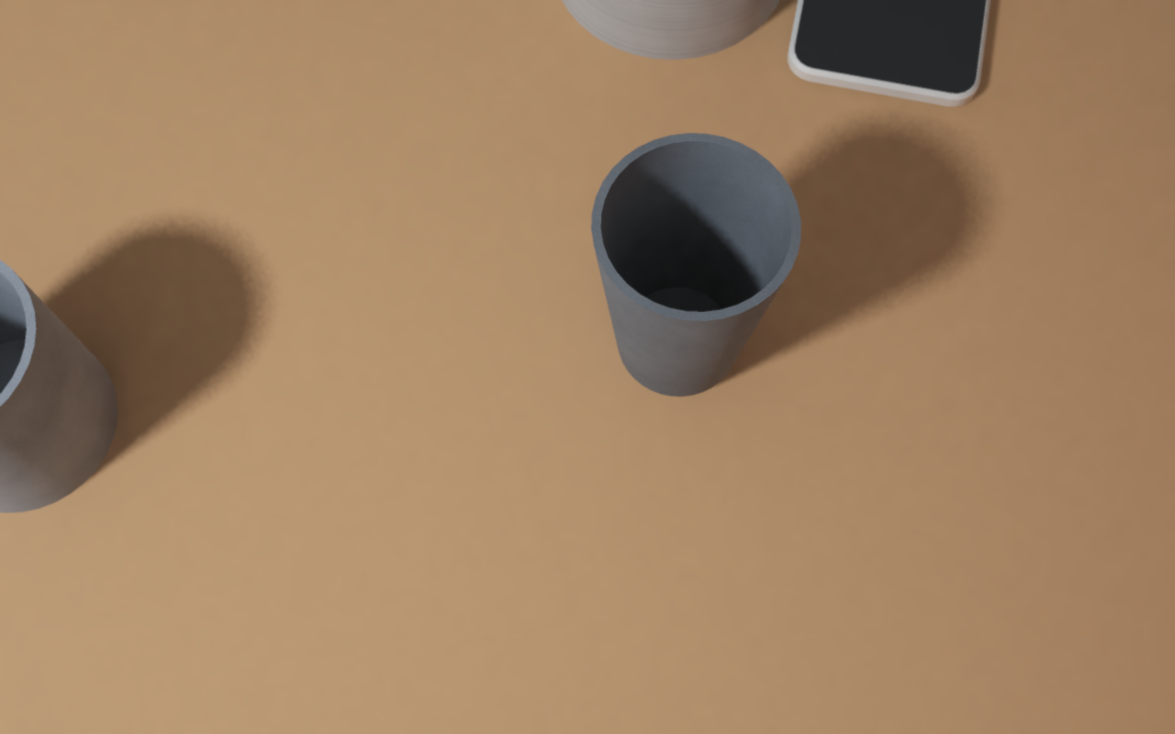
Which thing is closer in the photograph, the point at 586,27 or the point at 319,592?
the point at 319,592

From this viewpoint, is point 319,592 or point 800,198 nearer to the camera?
point 319,592

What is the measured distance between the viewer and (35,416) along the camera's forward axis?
1.428 ft

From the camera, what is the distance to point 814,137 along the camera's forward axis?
53.9 centimetres

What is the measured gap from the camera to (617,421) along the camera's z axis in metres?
0.50

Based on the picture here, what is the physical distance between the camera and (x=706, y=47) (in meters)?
0.55

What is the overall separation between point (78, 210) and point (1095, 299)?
39.6 centimetres

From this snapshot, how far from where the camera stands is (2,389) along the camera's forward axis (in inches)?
19.57

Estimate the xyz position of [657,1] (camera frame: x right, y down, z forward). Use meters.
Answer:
(0.027, -0.140, 0.516)

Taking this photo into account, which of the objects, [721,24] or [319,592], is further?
[721,24]

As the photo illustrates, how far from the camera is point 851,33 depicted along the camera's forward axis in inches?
21.52

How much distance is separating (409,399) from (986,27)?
0.914ft

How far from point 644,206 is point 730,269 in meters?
0.05

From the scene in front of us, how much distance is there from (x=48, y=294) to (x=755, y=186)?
0.28m

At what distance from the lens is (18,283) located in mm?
430

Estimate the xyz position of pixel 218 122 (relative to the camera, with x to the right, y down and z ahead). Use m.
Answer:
(-0.149, -0.099, 0.542)

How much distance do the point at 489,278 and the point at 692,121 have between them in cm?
10.6

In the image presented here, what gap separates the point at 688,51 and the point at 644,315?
0.573ft

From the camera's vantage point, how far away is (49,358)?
43.4 cm

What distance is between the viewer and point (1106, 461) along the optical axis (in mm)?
490

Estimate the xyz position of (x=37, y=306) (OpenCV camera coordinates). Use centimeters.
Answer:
(-17.7, -1.9, 43.2)
